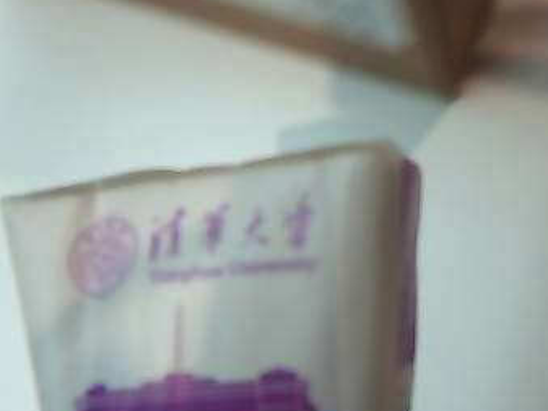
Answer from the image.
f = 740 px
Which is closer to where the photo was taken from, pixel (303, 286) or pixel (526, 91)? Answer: pixel (303, 286)
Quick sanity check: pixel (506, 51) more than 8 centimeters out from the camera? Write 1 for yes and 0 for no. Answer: 1
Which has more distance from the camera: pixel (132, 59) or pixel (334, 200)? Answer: pixel (132, 59)
